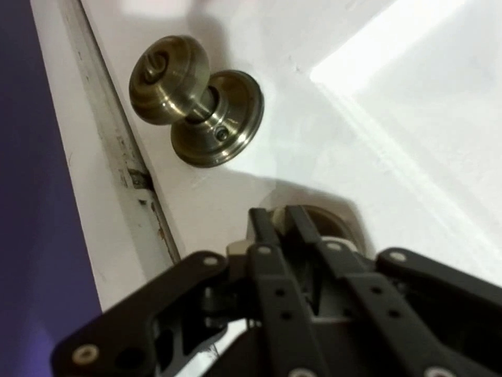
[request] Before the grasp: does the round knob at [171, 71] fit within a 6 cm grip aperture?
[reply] Yes.
